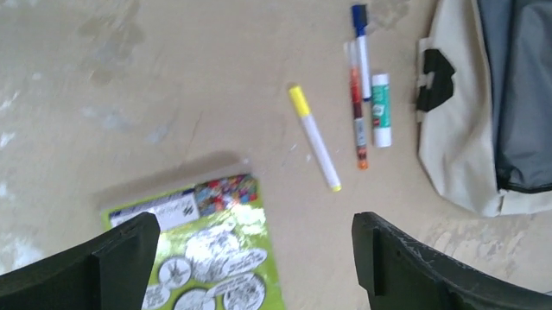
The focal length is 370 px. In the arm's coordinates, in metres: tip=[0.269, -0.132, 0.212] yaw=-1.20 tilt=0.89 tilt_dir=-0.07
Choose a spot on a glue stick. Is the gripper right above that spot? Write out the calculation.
Glue stick: pixel (382, 99)
Where the gripper would land: (161, 174)
Gap right in the image ≈ 0.233 m
Gap up in the image ≈ 0.076 m
Image right, in the arm's axes = (cos(yaw), sin(yaw)) = (cos(-1.20), sin(-1.20)) = (0.362, -0.932)
Image up, in the arm's axes = (-sin(yaw), cos(yaw)) = (0.932, 0.362)
Move = gap right * image right + gap up * image up = 0.233 * (0.362, -0.932) + 0.076 * (0.932, 0.362) = (0.155, -0.190) m
Goal = tip + move = (0.269, -0.132) + (0.155, -0.190) = (0.424, -0.322) m
Length of the move = sqrt(0.155^2 + (-0.190)^2) = 0.245 m
Lined up (within 0.02 m)? 0.245 >= 0.02, so no
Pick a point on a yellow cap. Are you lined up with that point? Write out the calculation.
Yellow cap: pixel (295, 92)
Where the gripper would land: (161, 174)
Gap right in the image ≈ 0.128 m
Gap up in the image ≈ 0.077 m
Image right, in the arm's axes = (cos(yaw), sin(yaw)) = (cos(-1.20), sin(-1.20)) = (0.362, -0.932)
Image up, in the arm's axes = (-sin(yaw), cos(yaw)) = (0.932, 0.362)
Move = gap right * image right + gap up * image up = 0.128 * (0.362, -0.932) + 0.077 * (0.932, 0.362) = (0.118, -0.091) m
Goal = tip + move = (0.269, -0.132) + (0.118, -0.091) = (0.387, -0.223) m
Length of the move = sqrt(0.118^2 + (-0.091)^2) = 0.149 m
Lined up (within 0.02 m)? 0.149 >= 0.02, so no
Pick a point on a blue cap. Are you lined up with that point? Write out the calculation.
Blue cap: pixel (358, 10)
Where the gripper would land: (161, 174)
Gap right in the image ≈ 0.201 m
Gap up in the image ≈ 0.169 m
Image right, in the arm's axes = (cos(yaw), sin(yaw)) = (cos(-1.20), sin(-1.20)) = (0.362, -0.932)
Image up, in the arm's axes = (-sin(yaw), cos(yaw)) = (0.932, 0.362)
Move = gap right * image right + gap up * image up = 0.201 * (0.362, -0.932) + 0.169 * (0.932, 0.362) = (0.230, -0.126) m
Goal = tip + move = (0.269, -0.132) + (0.230, -0.126) = (0.499, -0.258) m
Length of the move = sqrt(0.230^2 + (-0.126)^2) = 0.262 m
Lined up (within 0.02 m)? 0.262 >= 0.02, so no
